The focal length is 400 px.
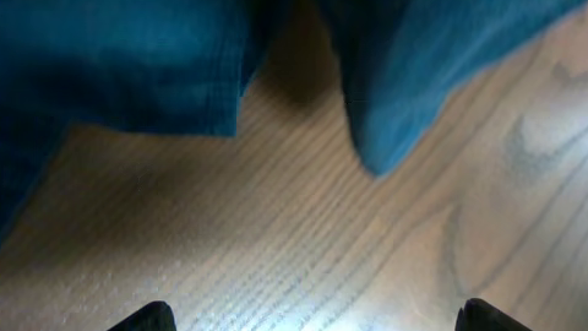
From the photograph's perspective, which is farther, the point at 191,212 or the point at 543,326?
the point at 543,326

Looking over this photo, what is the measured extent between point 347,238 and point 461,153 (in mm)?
88

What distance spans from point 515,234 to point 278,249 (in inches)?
5.82

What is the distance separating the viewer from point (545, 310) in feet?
0.754

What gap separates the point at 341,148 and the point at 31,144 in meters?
0.133

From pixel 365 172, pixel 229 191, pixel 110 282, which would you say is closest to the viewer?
pixel 110 282

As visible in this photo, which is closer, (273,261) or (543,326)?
(273,261)

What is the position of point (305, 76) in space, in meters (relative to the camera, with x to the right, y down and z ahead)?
(0.006, -0.045, 0.203)

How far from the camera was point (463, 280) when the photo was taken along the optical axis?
214mm

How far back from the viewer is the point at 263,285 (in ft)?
0.592

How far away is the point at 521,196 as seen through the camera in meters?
0.236

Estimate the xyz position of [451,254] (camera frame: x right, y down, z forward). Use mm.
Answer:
(88, 49, 214)

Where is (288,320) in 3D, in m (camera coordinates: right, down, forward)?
(-0.002, 0.072, 0.182)

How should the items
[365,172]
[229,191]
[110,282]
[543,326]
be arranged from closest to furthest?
[110,282] → [229,191] → [365,172] → [543,326]

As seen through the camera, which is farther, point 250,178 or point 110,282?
point 250,178

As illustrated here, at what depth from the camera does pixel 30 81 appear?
0.160m

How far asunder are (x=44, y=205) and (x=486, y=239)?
221 millimetres

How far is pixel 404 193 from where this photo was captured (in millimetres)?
210

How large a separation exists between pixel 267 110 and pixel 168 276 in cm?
8.7

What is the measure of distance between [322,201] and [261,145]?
4.0 centimetres

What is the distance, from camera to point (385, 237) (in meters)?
0.203

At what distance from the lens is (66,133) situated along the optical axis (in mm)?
166

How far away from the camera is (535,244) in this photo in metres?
0.235
